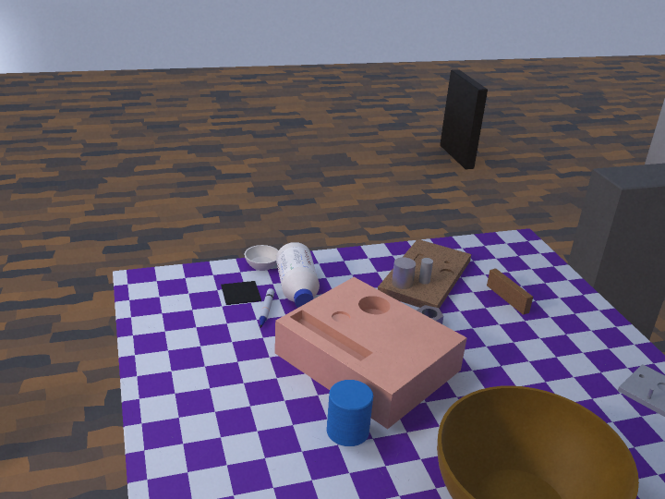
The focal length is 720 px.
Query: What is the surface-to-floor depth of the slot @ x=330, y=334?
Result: About 16 millimetres
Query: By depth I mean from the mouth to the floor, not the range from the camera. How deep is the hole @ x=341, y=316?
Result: About 5 millimetres
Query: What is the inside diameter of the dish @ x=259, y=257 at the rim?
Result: About 58 millimetres
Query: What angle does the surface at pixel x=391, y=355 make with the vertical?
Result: About 90°
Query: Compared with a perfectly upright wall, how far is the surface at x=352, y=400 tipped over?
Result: About 90°
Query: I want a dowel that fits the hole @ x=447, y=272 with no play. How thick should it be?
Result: About 24 millimetres
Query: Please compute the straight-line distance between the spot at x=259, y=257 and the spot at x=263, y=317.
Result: About 188 millimetres
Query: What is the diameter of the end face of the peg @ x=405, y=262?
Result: About 36 millimetres
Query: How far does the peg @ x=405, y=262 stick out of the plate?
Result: About 40 millimetres
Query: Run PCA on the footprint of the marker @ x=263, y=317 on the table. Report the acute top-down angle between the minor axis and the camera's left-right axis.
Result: About 3°
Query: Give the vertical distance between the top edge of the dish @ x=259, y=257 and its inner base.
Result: About 18 millimetres
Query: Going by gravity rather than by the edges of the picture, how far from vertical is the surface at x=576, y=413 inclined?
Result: About 6°
